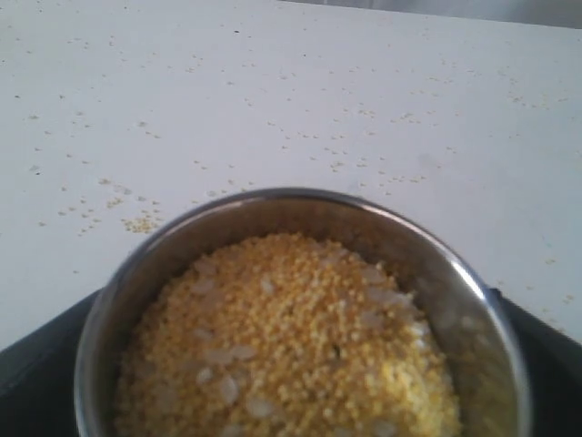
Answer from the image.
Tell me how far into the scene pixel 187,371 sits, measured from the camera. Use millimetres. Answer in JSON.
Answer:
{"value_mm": 74}
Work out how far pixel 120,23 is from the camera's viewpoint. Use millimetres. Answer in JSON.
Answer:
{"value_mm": 365}
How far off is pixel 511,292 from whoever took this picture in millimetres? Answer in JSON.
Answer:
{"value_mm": 182}
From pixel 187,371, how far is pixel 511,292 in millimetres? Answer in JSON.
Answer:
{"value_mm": 151}
